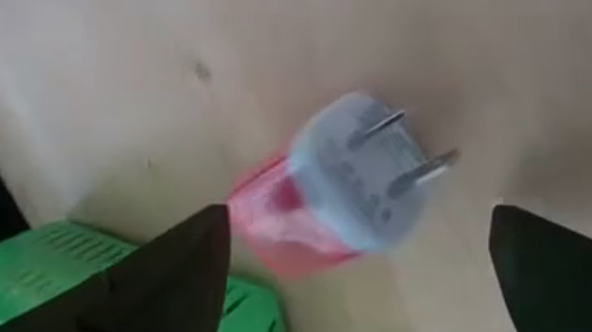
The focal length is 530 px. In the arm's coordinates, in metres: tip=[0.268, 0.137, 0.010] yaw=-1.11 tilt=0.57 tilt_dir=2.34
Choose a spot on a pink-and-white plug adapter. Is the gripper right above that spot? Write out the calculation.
Pink-and-white plug adapter: at (347, 183)
Spot straight below the gripper: (359, 223)
Gap right in the image ≈ -0.002 m
Gap up in the image ≈ 0.011 m
Image right, in the arm's axes = (cos(yaw), sin(yaw)) = (cos(-1.11), sin(-1.11)) = (0.445, -0.896)
Image up, in the arm's axes = (-sin(yaw), cos(yaw)) = (0.896, 0.445)
Move = gap right * image right + gap up * image up = -0.002 * (0.445, -0.896) + 0.011 * (0.896, 0.445) = (0.009, 0.007) m
Goal = tip + move = (0.268, 0.137) + (0.009, 0.007) = (0.277, 0.144) m
Distance to move = sqrt(0.009^2 + 0.007^2) = 0.011 m
Lined up (within 0.02 m)? 0.011 < 0.02, so yes
